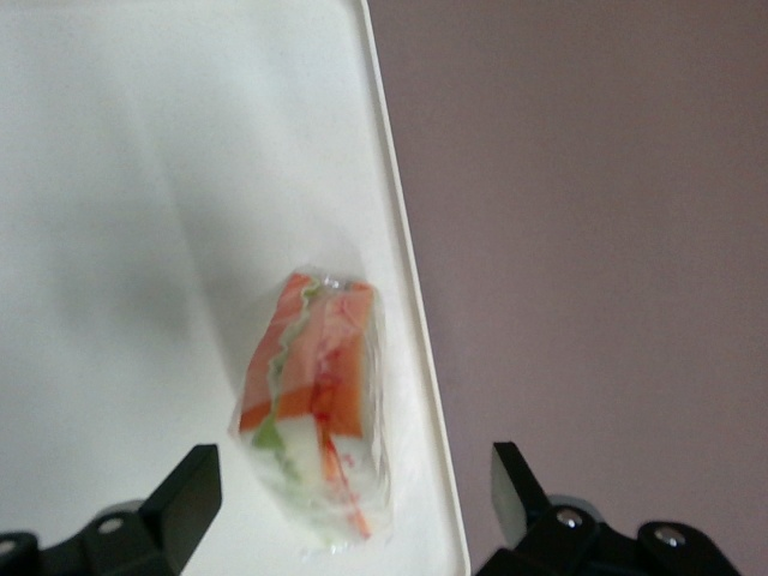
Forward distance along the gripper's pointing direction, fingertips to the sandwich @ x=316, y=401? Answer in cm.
About 0.7 cm
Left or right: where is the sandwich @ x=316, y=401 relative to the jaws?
Left
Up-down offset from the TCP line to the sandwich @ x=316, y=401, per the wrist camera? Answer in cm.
Up: 1.4 cm
